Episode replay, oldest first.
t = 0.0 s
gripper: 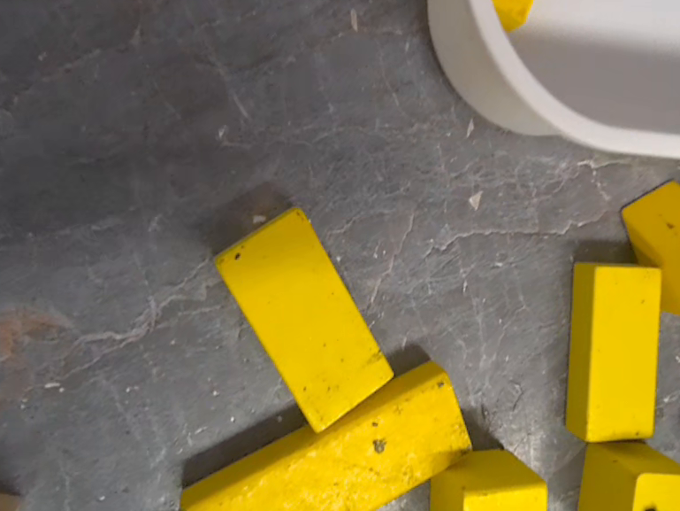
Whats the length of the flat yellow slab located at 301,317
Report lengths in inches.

2.4

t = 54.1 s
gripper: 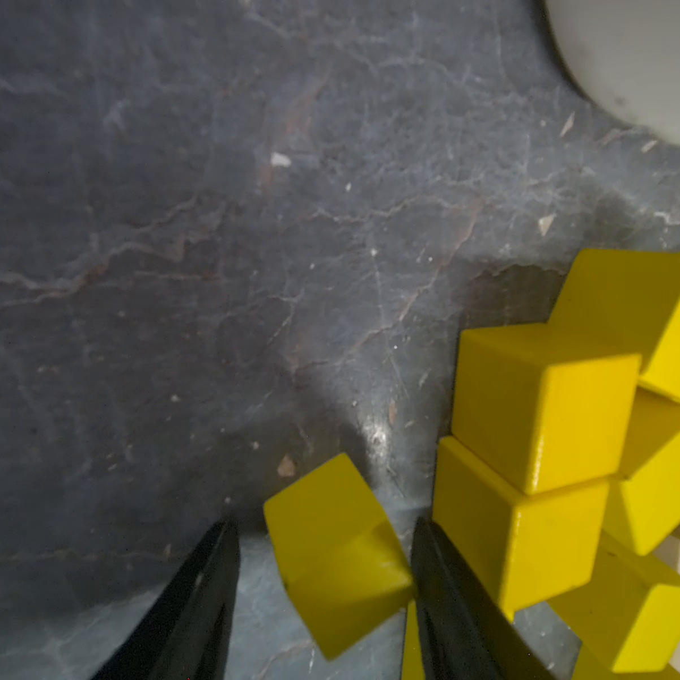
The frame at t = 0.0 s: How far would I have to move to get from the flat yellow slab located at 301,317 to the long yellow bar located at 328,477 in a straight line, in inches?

1.9

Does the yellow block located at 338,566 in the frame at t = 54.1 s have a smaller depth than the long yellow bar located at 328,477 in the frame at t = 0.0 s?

yes

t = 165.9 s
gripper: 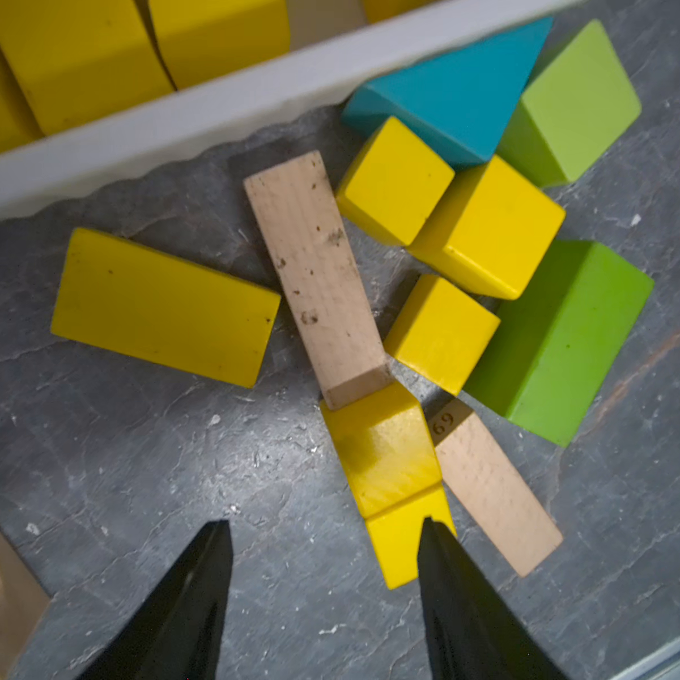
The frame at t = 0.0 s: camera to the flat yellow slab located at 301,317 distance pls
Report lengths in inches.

7.3

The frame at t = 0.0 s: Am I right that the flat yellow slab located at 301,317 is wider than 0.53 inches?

yes

